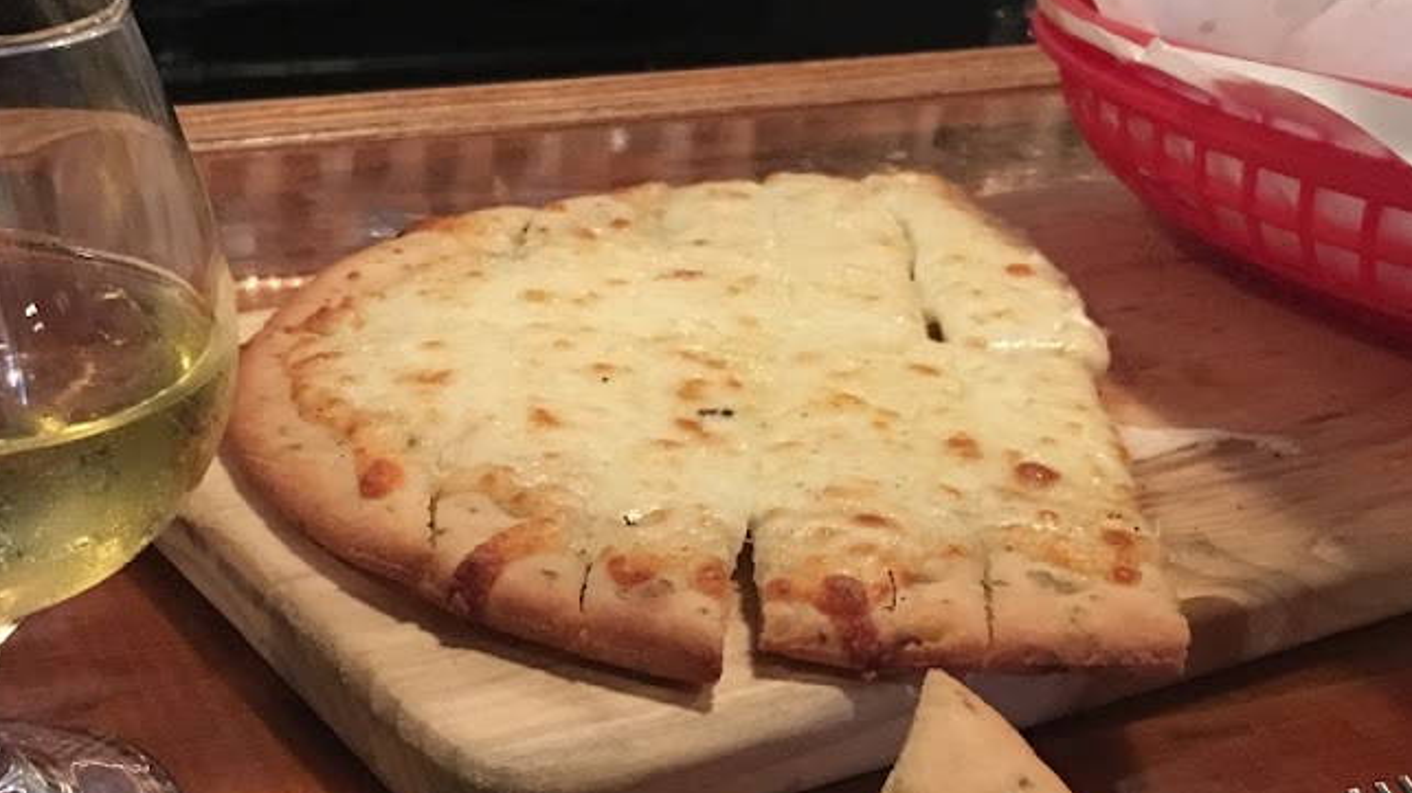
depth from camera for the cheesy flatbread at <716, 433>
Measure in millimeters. Its depth is about 642mm.
